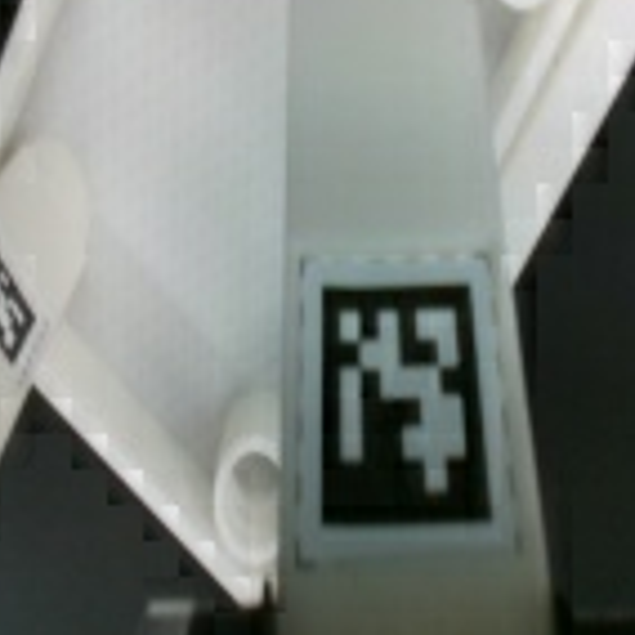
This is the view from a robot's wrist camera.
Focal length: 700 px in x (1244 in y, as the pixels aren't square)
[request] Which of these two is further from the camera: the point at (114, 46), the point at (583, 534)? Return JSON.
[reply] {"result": "point at (583, 534)"}
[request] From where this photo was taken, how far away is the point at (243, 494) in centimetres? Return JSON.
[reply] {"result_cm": 29.9}
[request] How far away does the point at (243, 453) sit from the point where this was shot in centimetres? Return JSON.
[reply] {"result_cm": 28.7}
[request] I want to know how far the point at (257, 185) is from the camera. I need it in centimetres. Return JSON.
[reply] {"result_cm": 28.9}
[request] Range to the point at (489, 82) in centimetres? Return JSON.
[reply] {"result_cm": 28.2}
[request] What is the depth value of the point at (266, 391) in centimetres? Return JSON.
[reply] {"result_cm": 30.9}
